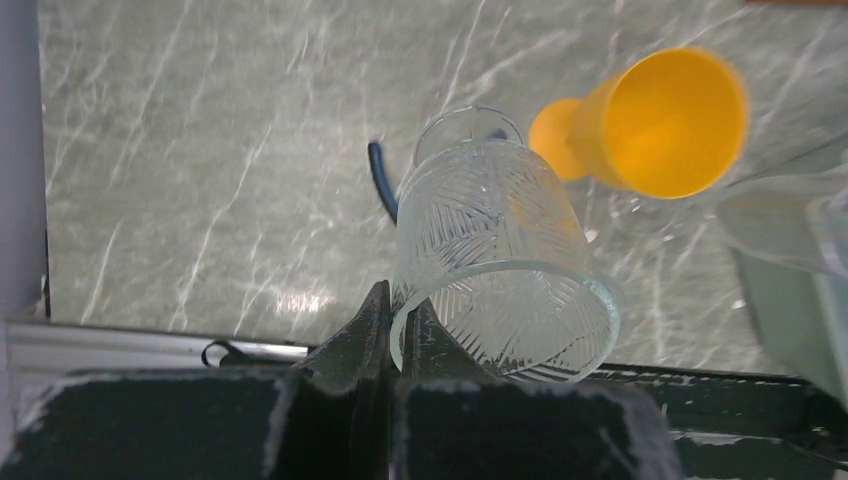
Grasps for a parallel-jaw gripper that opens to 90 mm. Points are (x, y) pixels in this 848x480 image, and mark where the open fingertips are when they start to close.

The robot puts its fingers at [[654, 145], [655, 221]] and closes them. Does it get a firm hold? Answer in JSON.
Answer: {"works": true}

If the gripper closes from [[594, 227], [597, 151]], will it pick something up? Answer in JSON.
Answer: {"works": false, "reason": "finger_hits_object"}

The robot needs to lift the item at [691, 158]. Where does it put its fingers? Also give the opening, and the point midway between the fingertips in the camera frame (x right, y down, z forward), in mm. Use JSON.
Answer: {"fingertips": [[600, 195], [638, 50]], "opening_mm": 90, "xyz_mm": [123, -74, 269]}

